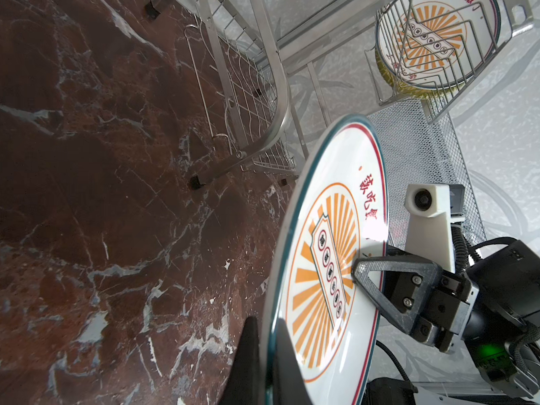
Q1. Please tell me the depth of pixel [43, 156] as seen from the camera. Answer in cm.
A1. 16.5cm.

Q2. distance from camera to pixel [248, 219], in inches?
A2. 15.1in.

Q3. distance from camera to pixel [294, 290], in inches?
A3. 4.8in.

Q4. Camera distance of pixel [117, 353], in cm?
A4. 17.1cm.

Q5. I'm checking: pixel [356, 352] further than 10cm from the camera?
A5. Yes.

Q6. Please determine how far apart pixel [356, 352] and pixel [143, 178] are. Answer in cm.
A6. 25.4cm.

